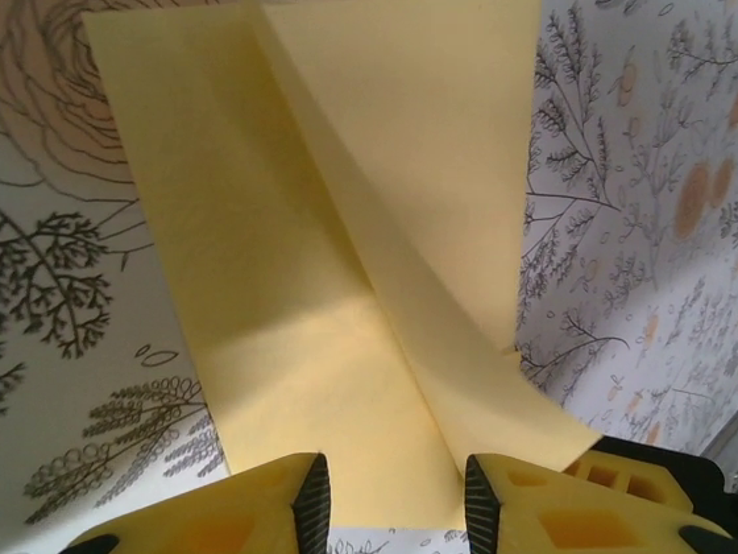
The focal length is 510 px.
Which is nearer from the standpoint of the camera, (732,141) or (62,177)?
(62,177)

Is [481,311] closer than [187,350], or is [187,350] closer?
[187,350]

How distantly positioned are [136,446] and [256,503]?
3.6cm

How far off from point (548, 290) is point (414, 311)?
0.229 feet

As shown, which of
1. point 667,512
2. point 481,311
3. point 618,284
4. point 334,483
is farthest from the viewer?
point 618,284

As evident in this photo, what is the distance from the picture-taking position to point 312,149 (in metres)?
0.101

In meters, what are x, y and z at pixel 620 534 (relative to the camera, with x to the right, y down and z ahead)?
(0.033, 0.034, 0.065)

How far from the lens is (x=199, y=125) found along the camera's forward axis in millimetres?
86

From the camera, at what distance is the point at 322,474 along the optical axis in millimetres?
89

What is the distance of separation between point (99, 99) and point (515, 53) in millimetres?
99

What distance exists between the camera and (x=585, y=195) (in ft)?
0.580

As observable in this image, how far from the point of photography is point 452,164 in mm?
127

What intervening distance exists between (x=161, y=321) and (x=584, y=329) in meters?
0.172

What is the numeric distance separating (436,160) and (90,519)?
0.102m

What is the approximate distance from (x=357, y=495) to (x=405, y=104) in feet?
0.333

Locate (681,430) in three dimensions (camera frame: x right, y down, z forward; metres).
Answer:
(0.237, 0.116, 0.374)

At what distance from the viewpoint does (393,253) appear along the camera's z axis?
0.122 m

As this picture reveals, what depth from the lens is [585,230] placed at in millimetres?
183

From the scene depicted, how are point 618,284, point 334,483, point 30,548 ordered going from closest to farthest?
point 30,548, point 334,483, point 618,284

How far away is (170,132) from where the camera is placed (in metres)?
0.083

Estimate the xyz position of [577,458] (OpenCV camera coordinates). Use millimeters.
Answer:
(64, 55, 153)

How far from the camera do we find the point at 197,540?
7.1 centimetres

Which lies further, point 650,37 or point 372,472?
point 650,37
